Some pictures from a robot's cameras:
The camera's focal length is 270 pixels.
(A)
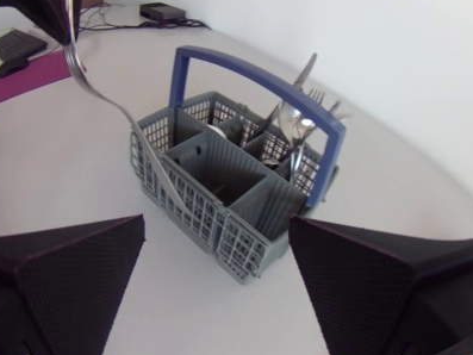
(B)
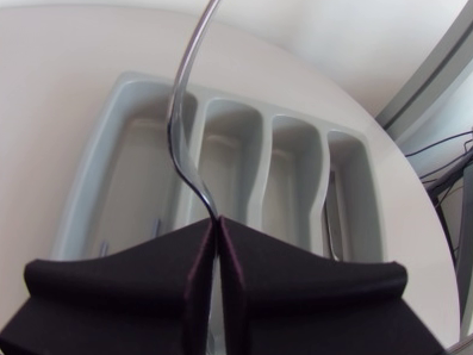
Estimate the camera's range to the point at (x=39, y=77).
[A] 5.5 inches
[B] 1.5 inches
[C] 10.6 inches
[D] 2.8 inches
[C]
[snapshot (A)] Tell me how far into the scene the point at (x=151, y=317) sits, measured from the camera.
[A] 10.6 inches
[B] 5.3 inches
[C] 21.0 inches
[A]
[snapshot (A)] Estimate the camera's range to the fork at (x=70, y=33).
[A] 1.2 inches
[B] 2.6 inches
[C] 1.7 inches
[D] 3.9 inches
[D]
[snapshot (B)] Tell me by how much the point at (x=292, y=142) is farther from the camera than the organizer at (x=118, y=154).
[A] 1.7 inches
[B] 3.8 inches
[A]
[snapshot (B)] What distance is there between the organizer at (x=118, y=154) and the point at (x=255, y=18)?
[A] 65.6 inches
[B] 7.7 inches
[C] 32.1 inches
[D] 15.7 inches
[D]
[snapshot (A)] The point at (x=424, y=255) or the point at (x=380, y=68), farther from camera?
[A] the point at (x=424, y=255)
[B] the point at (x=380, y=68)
[B]
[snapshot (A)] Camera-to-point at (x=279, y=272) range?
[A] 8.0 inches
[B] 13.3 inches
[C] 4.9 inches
[B]
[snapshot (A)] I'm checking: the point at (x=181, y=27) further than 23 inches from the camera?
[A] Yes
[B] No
[A]
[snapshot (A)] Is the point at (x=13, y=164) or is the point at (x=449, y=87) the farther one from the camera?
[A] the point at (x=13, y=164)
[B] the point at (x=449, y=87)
[B]
